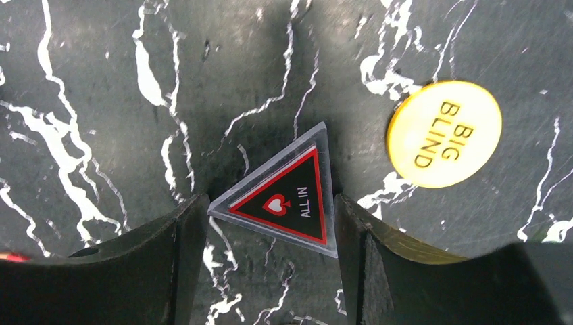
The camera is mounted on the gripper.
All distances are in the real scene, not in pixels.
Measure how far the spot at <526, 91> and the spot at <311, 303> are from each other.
Approximately 0.159 m
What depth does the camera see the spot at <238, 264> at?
Approximately 0.169 m
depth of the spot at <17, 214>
Approximately 0.158 m
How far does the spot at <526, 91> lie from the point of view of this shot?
Approximately 0.129 m
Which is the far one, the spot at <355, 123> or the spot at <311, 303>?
The spot at <311, 303>
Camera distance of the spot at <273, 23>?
Approximately 0.120 m
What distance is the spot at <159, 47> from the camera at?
Approximately 0.124 m
